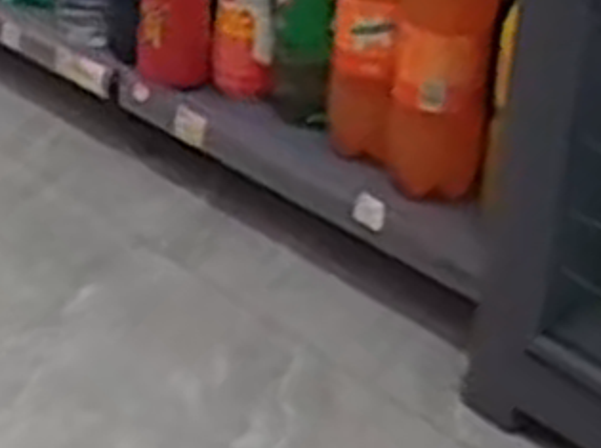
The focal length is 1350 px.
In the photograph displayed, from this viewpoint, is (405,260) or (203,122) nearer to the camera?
(405,260)

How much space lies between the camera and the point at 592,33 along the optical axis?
3.600ft

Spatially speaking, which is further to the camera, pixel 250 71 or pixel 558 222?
pixel 250 71

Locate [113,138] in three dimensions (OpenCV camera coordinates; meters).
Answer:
(-0.263, -0.121, 1.911)

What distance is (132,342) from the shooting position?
1404mm

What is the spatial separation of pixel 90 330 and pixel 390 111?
1.347 ft

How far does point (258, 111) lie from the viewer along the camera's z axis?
5.659ft

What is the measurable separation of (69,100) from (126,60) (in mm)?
220

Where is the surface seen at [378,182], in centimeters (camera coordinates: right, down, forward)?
(9.0, -4.9, 155.7)

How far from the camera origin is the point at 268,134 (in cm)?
170.9

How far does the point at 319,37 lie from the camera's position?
1.641m

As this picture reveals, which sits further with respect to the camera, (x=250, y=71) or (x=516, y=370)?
(x=250, y=71)

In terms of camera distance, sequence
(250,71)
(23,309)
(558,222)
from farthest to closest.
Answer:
(250,71), (23,309), (558,222)

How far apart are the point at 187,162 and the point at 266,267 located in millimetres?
211

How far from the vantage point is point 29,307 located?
4.849 ft

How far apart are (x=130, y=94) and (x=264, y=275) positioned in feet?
1.089

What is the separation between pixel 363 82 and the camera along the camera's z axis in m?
1.537

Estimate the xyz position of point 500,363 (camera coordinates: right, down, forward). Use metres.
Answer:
(0.194, 0.134, 1.308)

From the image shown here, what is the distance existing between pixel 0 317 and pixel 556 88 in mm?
657

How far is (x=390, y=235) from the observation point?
148.9 centimetres

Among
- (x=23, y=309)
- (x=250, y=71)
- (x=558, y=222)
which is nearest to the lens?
(x=558, y=222)

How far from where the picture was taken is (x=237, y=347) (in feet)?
4.753

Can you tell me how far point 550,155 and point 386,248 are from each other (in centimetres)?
34.4
